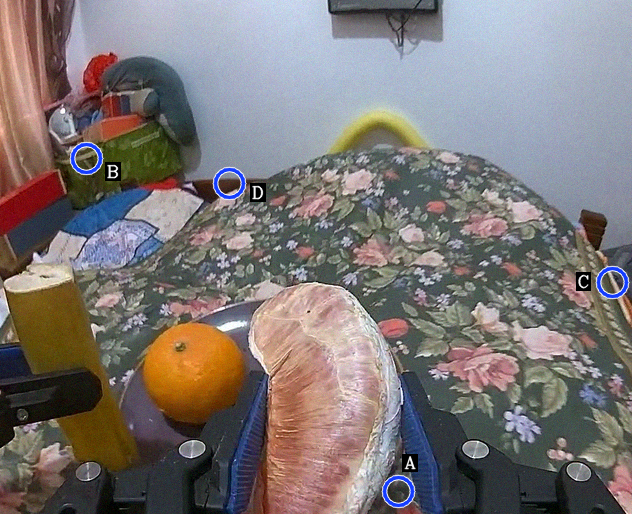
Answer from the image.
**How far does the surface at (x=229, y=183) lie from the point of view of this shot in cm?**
96.4 cm

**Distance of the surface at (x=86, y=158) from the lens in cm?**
131.8 cm

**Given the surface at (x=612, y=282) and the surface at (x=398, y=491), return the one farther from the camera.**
the surface at (x=612, y=282)

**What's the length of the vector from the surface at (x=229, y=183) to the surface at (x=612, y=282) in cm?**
91.2 cm

